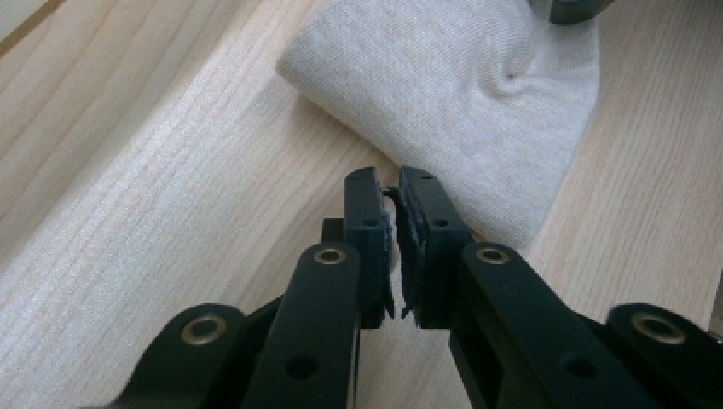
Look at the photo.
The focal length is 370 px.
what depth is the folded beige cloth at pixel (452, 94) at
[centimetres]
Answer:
11.6cm
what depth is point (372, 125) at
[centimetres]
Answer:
11.1cm
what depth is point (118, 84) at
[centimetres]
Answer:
11.1cm
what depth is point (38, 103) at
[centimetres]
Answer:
10.6cm
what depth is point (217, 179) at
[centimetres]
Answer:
11.0cm
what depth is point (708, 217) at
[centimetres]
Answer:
13.7cm
